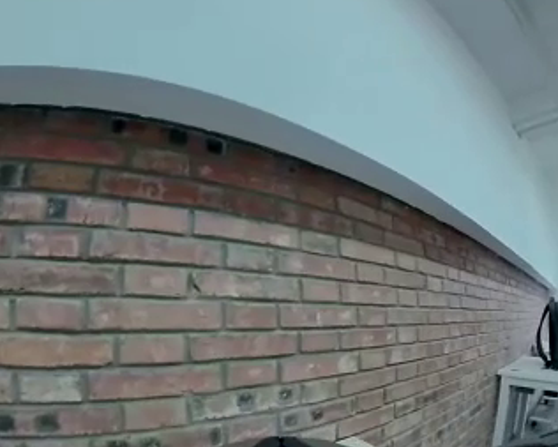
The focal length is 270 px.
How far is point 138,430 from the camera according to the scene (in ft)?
1.06

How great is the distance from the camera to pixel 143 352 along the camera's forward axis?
377 millimetres

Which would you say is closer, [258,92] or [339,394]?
[258,92]

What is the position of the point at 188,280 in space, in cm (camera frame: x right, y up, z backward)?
(-16.4, -9.5, -45.8)

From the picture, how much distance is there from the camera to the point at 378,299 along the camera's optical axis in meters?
0.70

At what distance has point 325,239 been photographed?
2.143 feet

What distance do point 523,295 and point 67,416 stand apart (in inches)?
110.24

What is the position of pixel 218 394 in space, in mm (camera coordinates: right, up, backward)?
(-116, -308, -412)

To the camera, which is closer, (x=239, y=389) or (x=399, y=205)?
(x=239, y=389)

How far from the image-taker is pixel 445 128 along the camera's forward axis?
0.92m

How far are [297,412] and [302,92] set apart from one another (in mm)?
666

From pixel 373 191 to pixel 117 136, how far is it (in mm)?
667

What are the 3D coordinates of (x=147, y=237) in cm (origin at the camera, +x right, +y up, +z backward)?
(-22.8, -1.6, -44.5)

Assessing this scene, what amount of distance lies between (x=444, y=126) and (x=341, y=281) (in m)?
0.72

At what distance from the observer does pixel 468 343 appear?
0.98 metres

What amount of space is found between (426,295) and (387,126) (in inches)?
22.47

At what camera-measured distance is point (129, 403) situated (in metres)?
0.34

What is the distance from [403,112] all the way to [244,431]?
2.977 ft

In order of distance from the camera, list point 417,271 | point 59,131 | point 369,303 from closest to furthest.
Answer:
point 59,131, point 369,303, point 417,271

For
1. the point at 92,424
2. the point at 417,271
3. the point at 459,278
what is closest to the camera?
the point at 92,424

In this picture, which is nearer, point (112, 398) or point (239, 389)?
point (112, 398)

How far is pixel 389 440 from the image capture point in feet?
1.94

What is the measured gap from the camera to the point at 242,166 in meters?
0.59
